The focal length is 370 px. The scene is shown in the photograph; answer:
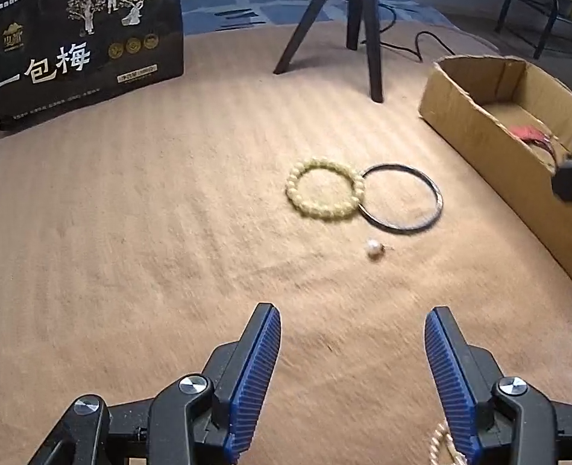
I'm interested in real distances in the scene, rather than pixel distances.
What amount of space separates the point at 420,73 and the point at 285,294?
14.03 inches

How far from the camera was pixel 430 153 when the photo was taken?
314 mm

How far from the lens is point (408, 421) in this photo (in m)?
0.17

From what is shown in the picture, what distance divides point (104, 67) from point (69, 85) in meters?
0.04

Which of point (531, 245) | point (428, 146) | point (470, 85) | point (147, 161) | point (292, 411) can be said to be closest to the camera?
point (292, 411)

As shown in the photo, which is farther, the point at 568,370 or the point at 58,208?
the point at 58,208

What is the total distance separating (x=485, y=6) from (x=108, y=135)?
7.376ft

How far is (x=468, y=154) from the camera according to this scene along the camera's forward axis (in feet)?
0.98

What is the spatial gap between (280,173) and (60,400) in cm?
22.6

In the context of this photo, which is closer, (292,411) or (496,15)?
(292,411)

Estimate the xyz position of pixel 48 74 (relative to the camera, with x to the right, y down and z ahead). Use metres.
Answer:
(-0.257, -0.157, 0.305)

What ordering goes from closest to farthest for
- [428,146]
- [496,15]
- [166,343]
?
[166,343] → [428,146] → [496,15]

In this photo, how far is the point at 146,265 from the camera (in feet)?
0.76

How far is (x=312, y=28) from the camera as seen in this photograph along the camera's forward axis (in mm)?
490

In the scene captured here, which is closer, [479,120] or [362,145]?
[479,120]

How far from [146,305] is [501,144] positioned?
28.1cm

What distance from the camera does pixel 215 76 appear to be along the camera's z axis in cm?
39.0

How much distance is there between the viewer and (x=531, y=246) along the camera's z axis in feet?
0.81

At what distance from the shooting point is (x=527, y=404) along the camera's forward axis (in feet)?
0.20

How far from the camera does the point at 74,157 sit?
0.30 metres

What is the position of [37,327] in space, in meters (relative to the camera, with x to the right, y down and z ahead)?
(-0.165, 0.061, 0.198)

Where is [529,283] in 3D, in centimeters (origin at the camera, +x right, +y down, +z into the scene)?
(17.4, 3.9, 22.5)

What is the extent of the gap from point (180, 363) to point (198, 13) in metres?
0.60
